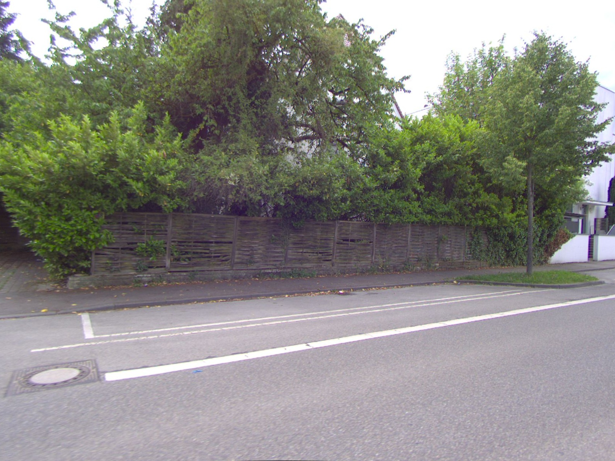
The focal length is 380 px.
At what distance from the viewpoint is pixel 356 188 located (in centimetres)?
1207

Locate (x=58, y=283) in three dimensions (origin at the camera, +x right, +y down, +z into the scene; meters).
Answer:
(-5.74, 1.17, 8.41)

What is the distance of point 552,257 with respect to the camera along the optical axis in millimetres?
21384

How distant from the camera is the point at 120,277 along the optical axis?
8.95 m

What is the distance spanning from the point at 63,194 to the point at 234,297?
4.38 meters

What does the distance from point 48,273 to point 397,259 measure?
1136 centimetres

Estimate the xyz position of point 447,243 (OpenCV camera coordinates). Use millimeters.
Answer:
(5810, 531, 16109)

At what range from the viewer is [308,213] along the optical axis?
39.1 feet

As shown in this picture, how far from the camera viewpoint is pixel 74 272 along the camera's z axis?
845 centimetres

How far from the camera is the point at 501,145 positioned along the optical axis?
44.6ft

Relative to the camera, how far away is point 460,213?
16.3 m

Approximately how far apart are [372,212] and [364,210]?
0.52 m

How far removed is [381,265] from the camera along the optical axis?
1379cm

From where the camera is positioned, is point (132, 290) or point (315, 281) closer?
point (132, 290)

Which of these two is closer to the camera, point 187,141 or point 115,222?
point 115,222

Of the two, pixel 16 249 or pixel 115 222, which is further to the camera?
pixel 16 249

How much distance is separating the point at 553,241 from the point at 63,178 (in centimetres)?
2278

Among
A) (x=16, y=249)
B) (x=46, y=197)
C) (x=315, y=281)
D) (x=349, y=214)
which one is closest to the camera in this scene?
(x=46, y=197)

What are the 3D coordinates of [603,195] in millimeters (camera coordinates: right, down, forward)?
(23531, -2651, 31531)

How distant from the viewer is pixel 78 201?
809 cm

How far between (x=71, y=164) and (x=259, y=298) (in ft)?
15.9

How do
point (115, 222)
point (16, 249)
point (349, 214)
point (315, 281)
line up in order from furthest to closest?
1. point (16, 249)
2. point (349, 214)
3. point (315, 281)
4. point (115, 222)

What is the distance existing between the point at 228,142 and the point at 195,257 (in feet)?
11.4
